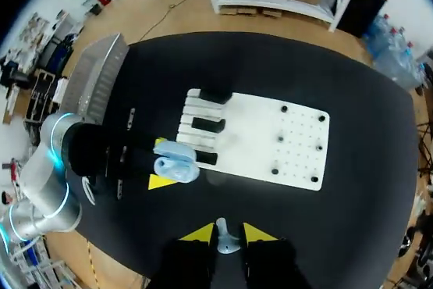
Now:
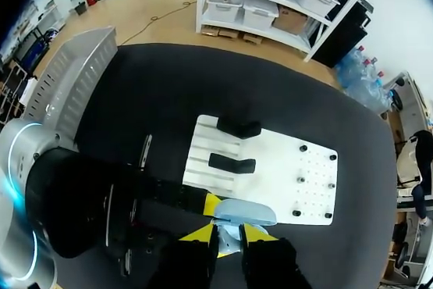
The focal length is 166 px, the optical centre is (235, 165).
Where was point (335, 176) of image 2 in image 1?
[326, 138]
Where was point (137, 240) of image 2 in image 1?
[125, 173]
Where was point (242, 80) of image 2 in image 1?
[228, 55]
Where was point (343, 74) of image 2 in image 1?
[372, 44]
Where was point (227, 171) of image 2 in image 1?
[209, 131]
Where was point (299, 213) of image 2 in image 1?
[276, 171]
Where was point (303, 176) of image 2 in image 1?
[284, 136]
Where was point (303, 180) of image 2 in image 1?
[283, 139]
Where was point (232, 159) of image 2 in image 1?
[210, 121]
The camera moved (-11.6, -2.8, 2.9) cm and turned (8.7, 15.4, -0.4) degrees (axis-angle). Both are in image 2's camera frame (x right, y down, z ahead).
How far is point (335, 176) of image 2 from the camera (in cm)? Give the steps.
Same point in image 1: (326, 138)
Lens distortion: too large to triangulate
Depth ≈ 30.3 cm
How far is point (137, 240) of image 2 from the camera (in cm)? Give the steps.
Same point in image 1: (125, 173)
Lens distortion: too large to triangulate
Depth ≈ 11.4 cm
